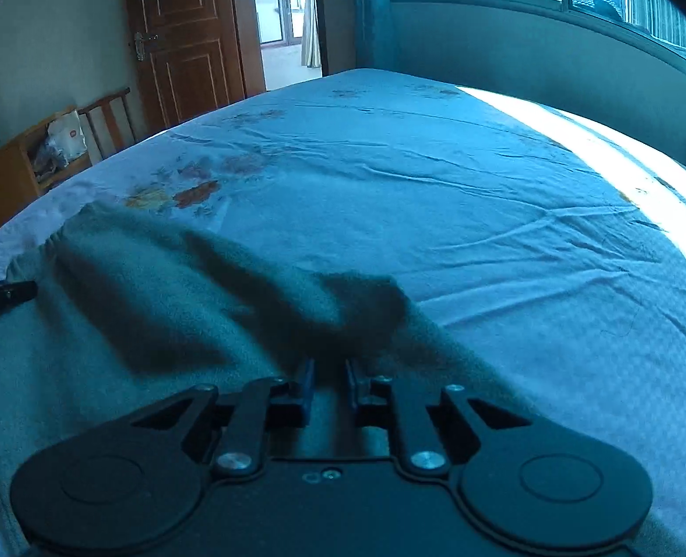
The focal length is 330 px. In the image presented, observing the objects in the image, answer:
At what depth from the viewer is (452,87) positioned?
0.848 metres

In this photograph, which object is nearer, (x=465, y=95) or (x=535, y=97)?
(x=465, y=95)

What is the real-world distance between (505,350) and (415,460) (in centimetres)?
12.9

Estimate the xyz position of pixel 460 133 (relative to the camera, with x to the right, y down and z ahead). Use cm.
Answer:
(18.1, -22.3, 44.4)

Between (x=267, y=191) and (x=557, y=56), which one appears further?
(x=557, y=56)

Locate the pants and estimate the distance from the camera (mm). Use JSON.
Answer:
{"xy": [143, 299], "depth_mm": 156}

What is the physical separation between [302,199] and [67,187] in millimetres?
501

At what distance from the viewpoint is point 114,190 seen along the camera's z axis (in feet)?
1.289

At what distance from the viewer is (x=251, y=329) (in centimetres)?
15.0

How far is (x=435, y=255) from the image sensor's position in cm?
22.4

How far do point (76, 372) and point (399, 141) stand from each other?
43.2 cm

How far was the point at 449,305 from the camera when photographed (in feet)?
0.614

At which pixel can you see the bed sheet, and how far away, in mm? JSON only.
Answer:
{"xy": [473, 211], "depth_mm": 266}

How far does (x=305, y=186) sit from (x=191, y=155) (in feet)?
0.841

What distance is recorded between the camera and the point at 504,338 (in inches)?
6.53

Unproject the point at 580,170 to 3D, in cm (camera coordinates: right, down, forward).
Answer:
(33.5, -15.6, 35.5)

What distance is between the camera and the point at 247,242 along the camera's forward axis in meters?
0.257

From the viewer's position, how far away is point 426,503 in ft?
0.147

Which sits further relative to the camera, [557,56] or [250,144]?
[557,56]
